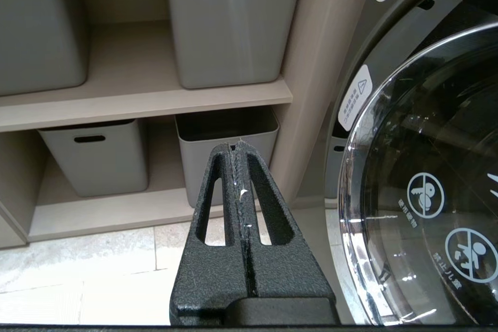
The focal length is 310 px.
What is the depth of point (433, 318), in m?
0.346
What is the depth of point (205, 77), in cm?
66.7
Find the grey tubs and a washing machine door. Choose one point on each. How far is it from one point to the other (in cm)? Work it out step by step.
Grey tubs: pixel (97, 154), depth ≈ 83.4 cm
Washing machine door: pixel (429, 180), depth ≈ 34.8 cm
Difference in the image plane ≈ 56.0 cm
Depth difference = 83.4 − 34.8 = 48.6 cm
Distance = √(difference in the image plane² + depth difference²) = √(56.0² + 48.6²) = 74.1 cm
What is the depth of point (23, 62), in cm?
62.1
